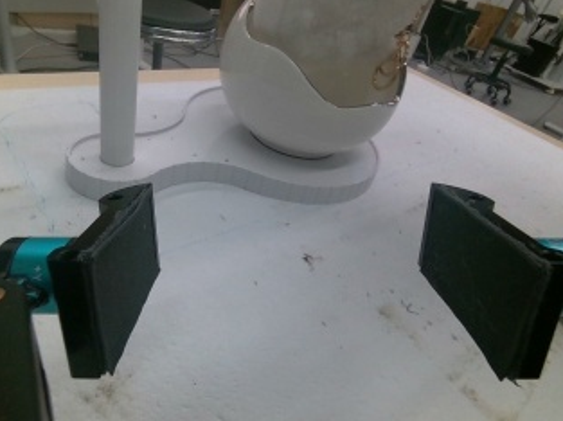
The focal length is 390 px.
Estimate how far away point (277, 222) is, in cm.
25.3
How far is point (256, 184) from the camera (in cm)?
27.1
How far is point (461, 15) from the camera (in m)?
3.51
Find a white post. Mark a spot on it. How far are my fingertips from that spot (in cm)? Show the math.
Where the fingertips would meet: pixel (288, 231), depth: about 11.4 cm
White post: pixel (116, 99), depth: about 21.6 cm
Forward = object depth - fingertip depth = 21.6 - 11.4 = 10.2 cm
Right of the fingertips: about -8.7 cm
Down from the fingertips: about -6.6 cm
Distance = sqrt(forward^2 + right^2 + down^2) = sqrt(10.2^2 + (-8.7)^2 + (-6.6)^2) = 14.9 cm
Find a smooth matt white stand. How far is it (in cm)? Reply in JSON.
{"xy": [214, 155], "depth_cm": 27.6}
